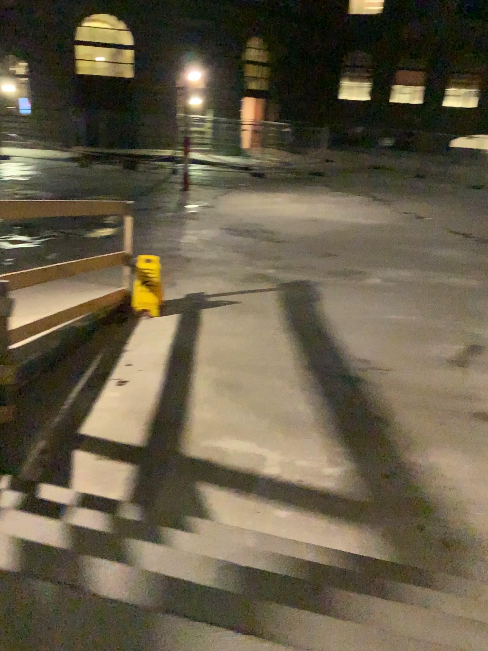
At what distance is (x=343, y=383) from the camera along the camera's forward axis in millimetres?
4684

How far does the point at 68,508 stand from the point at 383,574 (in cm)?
150

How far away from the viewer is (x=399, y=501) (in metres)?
3.32

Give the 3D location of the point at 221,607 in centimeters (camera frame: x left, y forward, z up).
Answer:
(7, 178, -95)

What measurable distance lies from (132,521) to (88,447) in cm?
119

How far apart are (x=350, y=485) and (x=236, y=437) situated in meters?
0.88

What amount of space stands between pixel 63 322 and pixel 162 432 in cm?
155

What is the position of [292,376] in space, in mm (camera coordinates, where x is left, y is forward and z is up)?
(-435, 4758, -512)

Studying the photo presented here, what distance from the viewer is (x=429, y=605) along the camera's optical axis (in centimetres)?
207

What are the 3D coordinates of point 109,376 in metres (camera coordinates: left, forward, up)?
(1.13, 4.56, -0.49)

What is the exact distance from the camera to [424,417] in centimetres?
425

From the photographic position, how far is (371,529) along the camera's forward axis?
120 inches

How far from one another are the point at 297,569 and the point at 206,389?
2323 mm

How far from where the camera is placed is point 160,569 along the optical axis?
199 cm

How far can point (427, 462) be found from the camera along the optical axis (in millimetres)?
3711

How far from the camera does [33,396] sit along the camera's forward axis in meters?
4.12

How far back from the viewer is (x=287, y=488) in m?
3.38

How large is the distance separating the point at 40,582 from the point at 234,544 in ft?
3.39
